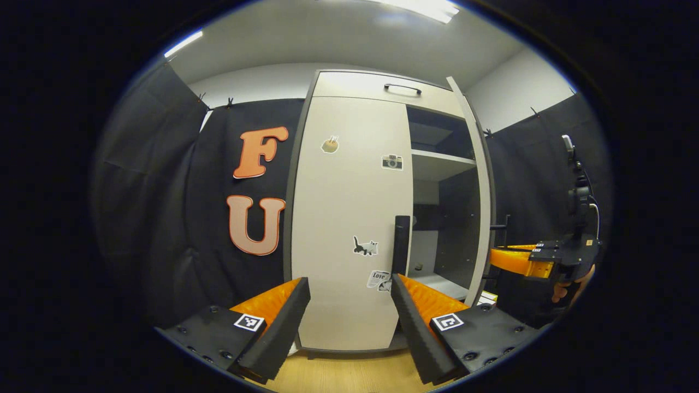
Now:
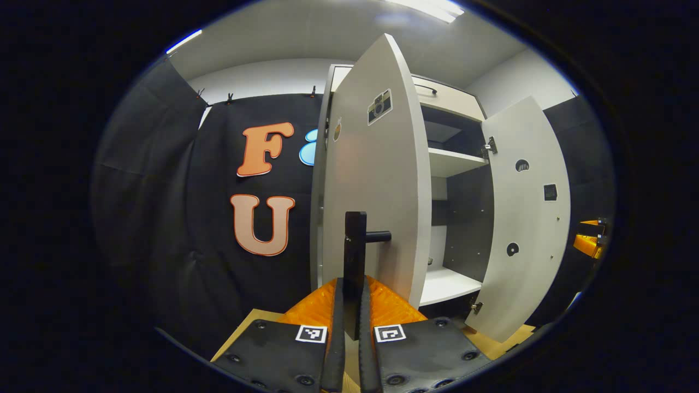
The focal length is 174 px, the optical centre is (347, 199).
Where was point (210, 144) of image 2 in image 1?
[209, 146]
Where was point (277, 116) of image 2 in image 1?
[273, 120]
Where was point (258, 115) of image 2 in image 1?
[256, 119]
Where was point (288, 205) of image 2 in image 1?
[279, 207]
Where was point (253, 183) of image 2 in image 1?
[247, 185]
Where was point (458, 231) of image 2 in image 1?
[449, 237]
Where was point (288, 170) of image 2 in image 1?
[280, 173]
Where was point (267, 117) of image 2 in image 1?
[264, 121]
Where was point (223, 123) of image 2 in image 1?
[222, 126]
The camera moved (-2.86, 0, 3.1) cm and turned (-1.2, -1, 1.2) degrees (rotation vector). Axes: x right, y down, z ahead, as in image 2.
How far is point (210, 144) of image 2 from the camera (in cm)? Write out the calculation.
Match in image 1: (209, 146)
Lens distortion: too large to triangulate
Depth ≈ 66.5 cm
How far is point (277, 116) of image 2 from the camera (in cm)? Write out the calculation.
Match in image 1: (273, 120)
Lens distortion: too large to triangulate
Depth ≈ 75.3 cm
